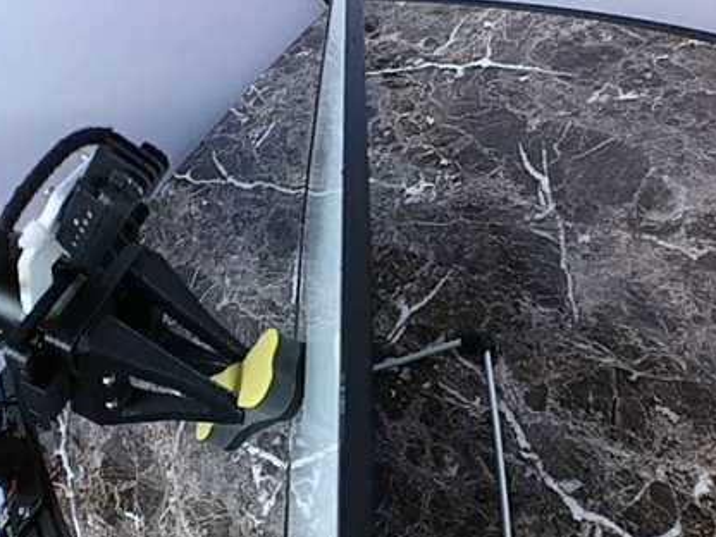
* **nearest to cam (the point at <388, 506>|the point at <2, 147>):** the point at <388, 506>
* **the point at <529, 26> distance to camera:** 0.543 m
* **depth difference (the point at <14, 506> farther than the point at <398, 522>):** 0.215 m
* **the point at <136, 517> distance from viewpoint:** 0.455 m
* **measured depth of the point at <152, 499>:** 0.456 m
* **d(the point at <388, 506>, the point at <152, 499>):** 0.228 m
